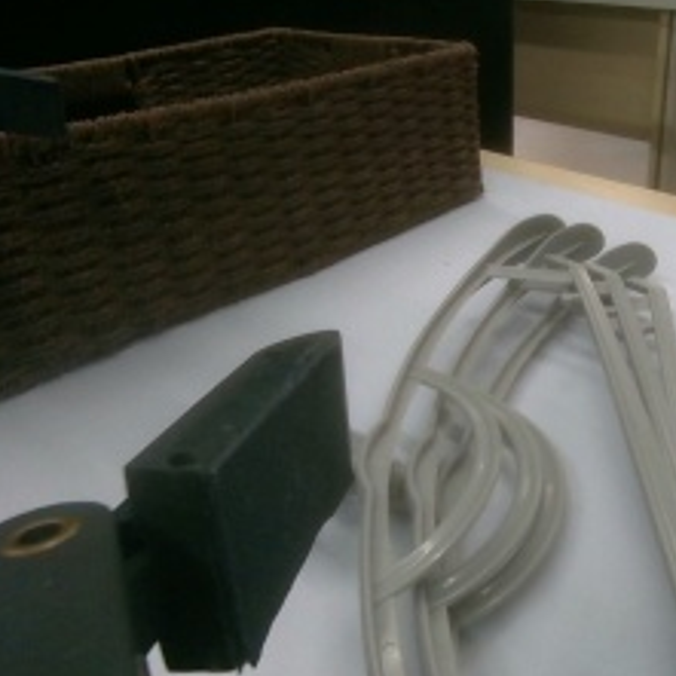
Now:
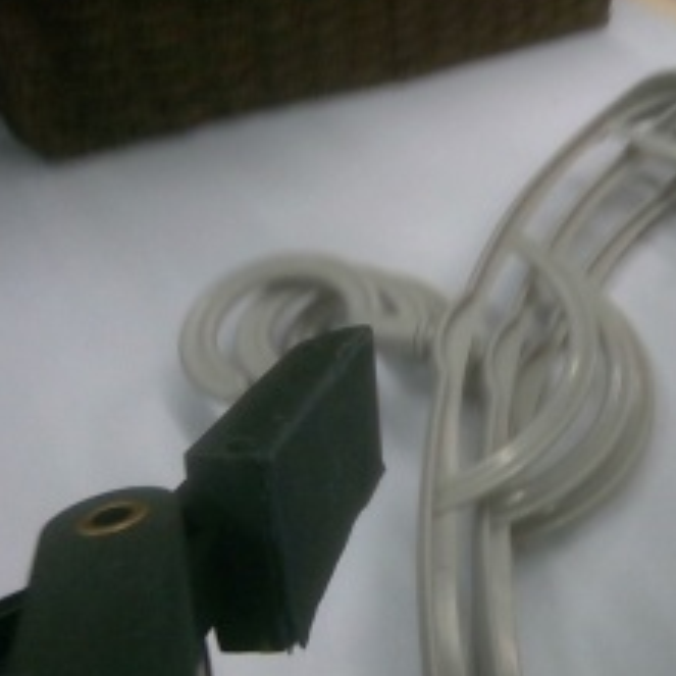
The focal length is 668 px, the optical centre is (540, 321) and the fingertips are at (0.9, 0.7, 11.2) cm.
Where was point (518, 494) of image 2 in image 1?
[450, 579]
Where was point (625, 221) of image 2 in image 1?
[518, 344]
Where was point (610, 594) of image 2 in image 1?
[550, 659]
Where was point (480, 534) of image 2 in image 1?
[420, 616]
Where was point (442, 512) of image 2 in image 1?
[381, 601]
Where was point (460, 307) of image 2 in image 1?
[377, 435]
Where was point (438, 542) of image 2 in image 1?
[381, 626]
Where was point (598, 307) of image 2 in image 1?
[499, 412]
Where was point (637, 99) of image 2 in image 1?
[510, 245]
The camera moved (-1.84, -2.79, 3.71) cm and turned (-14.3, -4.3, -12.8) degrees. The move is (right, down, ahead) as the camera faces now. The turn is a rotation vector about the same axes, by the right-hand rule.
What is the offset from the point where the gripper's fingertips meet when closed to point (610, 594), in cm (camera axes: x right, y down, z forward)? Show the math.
Match in image 1: (550, 659)
Lens distortion: small
With the camera's turn undone = (550, 659) rotated by (14.3, 4.3, 12.8) degrees = (546, 471)
Disparity in y = 471 - 594 = -123 px
Pixels from centre = 471 - 321 = 150 px
Depth = (focal length * move down - pixels from centre * move ahead) / disparity = (668 * (-2.79) - 150 * 3.71) / (-123) = (-1863.72 - 556.5) / (-123) = -2420.22 / (-123) = 19.7 cm
Right of the camera = (x - centre x) * depth / focal length = (610 - 540) * 19.7 / 668 = 2.1 cm
Down from the camera = (y - centre y) * depth / focal length = (594 - 321) * 19.7 / 668 = 8.1 cm
From the fingertips = (right, down, depth) - fingertips = (2.1, 8.1, 19.7) - (0.9, 0.7, 11.2) = (1.2, 7.4, 8.5) cm
Is that point where the fingertips would close? no
